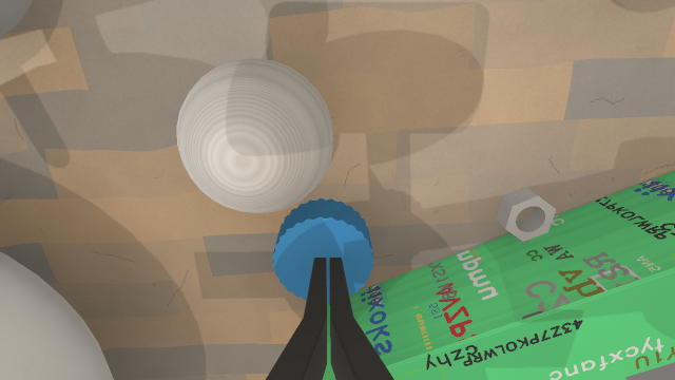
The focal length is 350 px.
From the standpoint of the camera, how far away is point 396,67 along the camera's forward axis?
0.11 metres

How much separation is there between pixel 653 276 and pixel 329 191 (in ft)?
0.33

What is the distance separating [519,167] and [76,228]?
168mm

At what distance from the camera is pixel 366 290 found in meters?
0.14

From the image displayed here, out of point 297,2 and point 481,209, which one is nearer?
point 297,2

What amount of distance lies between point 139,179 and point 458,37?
12.0cm

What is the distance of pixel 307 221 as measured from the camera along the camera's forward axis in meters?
0.12

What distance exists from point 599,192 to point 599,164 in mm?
12

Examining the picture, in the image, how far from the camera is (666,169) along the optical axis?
0.13m

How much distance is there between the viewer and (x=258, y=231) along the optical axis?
137mm

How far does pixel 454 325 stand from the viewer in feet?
0.37

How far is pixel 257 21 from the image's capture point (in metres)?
0.11

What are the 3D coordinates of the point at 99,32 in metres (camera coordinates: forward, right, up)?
(0.109, -0.074, 0.049)

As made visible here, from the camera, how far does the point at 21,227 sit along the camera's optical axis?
135 mm

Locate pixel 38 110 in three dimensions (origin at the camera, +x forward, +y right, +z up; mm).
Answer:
(118, -100, 27)

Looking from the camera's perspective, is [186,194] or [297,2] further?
[186,194]

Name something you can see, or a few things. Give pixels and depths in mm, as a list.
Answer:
- cap (323, 239): 121 mm
- nut (533, 222): 132 mm
- ball (255, 135): 80 mm
- box (539, 301): 106 mm
